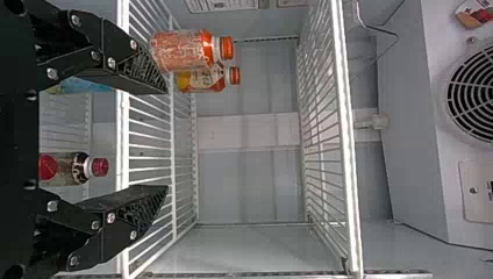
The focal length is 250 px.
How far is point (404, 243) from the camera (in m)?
0.43
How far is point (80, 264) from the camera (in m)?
0.11
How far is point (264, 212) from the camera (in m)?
0.65
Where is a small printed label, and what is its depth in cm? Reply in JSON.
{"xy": [478, 188], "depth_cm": 40.6}
